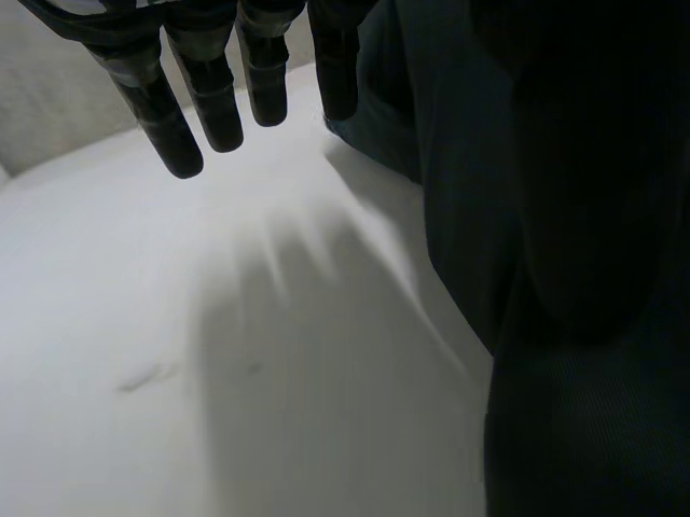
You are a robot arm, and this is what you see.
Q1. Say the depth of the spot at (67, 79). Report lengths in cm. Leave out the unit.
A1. 58.6

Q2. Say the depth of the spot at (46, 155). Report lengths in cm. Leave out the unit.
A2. 62.4

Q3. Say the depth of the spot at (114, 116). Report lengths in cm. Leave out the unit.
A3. 62.6

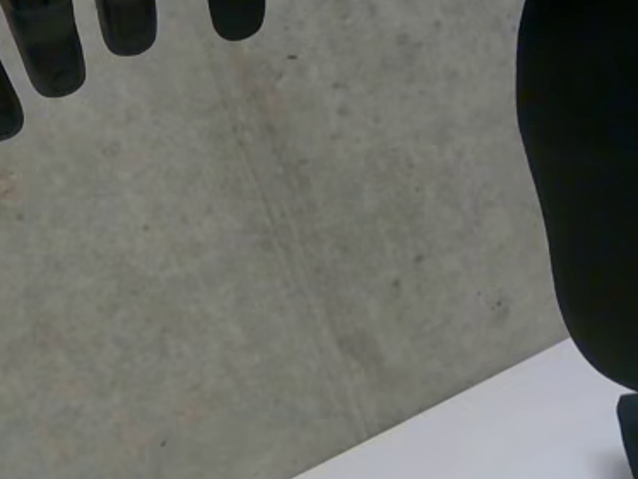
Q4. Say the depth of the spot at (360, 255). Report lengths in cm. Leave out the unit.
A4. 76.0

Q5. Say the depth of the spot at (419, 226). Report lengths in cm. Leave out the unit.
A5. 78.2

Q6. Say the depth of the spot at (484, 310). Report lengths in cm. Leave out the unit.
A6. 81.3

